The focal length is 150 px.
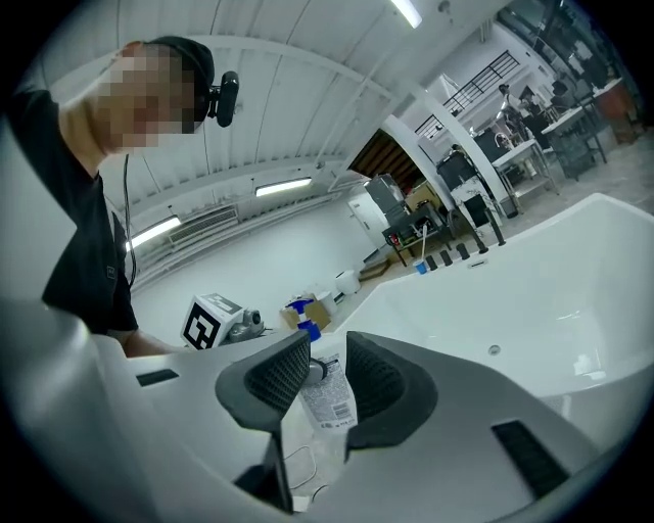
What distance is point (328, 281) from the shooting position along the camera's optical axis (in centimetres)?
396.9

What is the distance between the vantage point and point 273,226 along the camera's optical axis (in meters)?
3.810

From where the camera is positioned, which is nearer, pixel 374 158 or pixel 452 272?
pixel 452 272

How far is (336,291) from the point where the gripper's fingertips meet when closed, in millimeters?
3956

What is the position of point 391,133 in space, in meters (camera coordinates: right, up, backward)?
(1.335, 2.576, -2.604)

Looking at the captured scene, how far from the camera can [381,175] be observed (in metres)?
3.239

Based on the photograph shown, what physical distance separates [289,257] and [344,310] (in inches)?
71.54

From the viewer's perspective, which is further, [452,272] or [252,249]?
[252,249]

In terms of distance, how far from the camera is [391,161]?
11.744ft

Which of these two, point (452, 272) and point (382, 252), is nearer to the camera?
point (452, 272)

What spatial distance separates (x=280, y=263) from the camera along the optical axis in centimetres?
359.6

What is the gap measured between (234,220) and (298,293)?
213.5 centimetres

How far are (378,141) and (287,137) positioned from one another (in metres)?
2.290

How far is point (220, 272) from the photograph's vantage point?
115.06 inches

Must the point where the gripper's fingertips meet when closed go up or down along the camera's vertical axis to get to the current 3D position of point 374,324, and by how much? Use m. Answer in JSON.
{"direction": "down", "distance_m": 0.424}

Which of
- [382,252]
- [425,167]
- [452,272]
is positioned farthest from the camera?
[382,252]

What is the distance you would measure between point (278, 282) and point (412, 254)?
3075 mm

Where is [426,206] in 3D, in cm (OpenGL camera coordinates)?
(164.5, 82.3, -226.8)

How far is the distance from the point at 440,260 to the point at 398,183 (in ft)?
10.160

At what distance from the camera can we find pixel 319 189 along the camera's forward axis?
4.255 m

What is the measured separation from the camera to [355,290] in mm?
3563

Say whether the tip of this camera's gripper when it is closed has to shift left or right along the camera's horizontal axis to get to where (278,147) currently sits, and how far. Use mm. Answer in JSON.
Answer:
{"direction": "left", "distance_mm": 799}

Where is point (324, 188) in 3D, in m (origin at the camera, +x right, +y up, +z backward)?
(-0.111, 2.029, -4.415)

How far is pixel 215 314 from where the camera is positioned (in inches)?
5.99

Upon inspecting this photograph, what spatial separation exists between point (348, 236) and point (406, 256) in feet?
6.449

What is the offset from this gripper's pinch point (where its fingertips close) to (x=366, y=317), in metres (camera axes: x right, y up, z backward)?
(0.275, -0.376, -0.919)

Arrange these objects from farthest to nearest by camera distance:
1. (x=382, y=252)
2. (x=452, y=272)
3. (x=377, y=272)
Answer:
(x=382, y=252) > (x=377, y=272) > (x=452, y=272)
